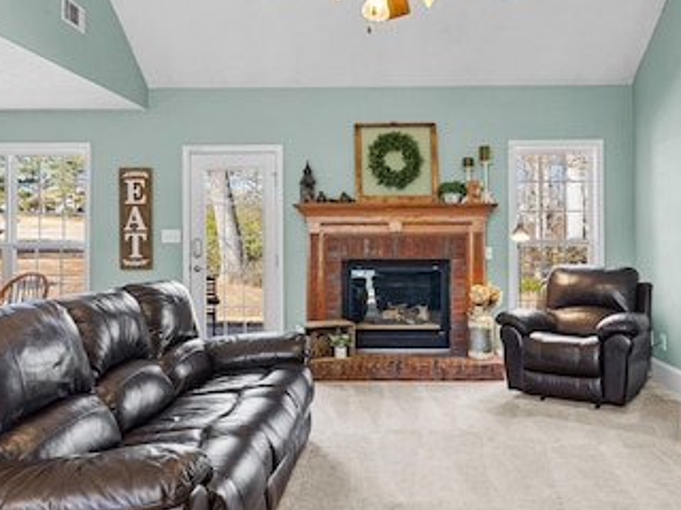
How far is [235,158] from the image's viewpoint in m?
6.47

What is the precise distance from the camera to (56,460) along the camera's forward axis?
1929mm

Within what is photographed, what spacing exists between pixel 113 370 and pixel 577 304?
365 cm

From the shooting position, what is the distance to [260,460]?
248 centimetres

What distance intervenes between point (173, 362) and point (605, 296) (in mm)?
3358

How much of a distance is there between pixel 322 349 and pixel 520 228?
85.6 inches

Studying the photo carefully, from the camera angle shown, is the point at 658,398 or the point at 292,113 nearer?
the point at 658,398

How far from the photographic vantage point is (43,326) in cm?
250

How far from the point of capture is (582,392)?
4.55 meters

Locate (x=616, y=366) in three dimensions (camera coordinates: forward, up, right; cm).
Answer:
(442, -79, 195)

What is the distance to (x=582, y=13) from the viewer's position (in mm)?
5382

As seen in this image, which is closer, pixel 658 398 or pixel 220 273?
pixel 658 398

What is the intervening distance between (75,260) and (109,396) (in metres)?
4.23

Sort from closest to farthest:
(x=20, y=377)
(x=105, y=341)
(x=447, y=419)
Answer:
(x=20, y=377)
(x=105, y=341)
(x=447, y=419)

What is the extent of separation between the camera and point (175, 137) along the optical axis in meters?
6.49

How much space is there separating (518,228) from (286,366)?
3.17 meters

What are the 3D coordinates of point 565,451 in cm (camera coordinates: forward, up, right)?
(368, -114, 131)

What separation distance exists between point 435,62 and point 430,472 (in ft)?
12.9

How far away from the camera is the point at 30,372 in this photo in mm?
2298

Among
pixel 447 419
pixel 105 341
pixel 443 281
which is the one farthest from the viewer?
pixel 443 281

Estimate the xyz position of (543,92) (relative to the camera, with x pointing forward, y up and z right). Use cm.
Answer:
(615, 160, 201)

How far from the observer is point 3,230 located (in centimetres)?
670
